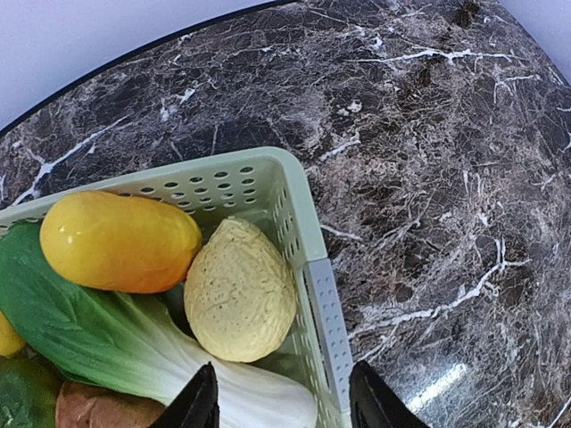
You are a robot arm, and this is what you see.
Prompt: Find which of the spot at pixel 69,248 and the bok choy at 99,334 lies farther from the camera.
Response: The bok choy at 99,334

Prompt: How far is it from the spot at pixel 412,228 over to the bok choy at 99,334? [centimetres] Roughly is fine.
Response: 24 cm

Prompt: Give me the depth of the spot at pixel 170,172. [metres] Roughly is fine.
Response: 0.16 m

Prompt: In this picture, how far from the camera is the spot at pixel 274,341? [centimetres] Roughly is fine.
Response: 17 cm

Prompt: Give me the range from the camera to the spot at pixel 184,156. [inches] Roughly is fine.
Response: 10 in

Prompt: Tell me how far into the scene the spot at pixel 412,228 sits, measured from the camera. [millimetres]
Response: 241 mm

